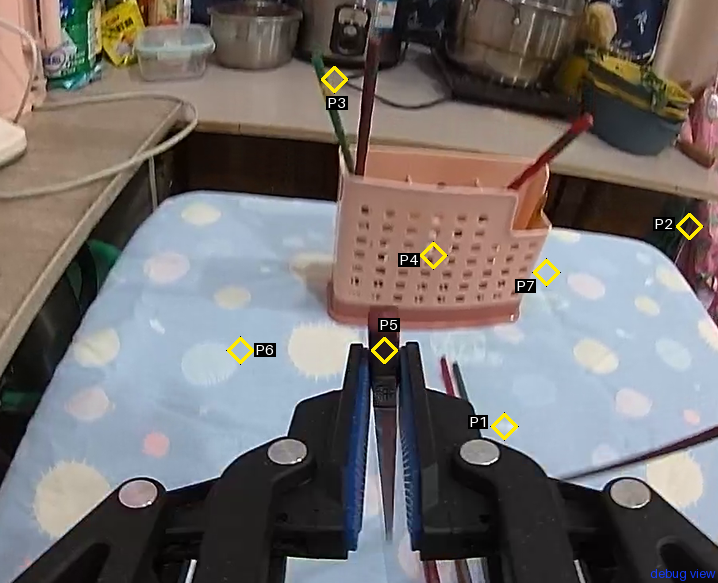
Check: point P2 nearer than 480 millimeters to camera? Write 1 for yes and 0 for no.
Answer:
0
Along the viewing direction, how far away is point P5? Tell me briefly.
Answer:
Close to 122 millimeters.
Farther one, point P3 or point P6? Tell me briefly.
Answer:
Point P3 lies farther out.
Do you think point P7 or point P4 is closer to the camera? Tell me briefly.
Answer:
Point P4 is closer.
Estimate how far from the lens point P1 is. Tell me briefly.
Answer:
Close to 366 millimeters.
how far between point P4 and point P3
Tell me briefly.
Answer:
They're about 601 millimeters apart.
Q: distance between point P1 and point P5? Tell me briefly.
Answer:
I get 283 millimeters.
